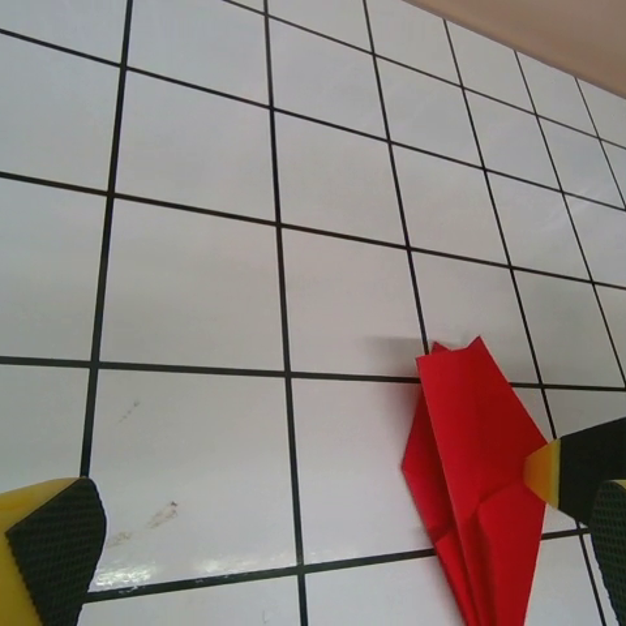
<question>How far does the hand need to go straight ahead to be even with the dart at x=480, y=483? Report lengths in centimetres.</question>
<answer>Approx. 16.4 centimeters.</answer>
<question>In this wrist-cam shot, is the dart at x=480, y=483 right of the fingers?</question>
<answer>yep</answer>
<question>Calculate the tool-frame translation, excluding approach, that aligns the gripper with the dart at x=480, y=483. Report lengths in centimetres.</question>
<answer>8.2 centimeters right, then 15.5 centimeters down.</answer>
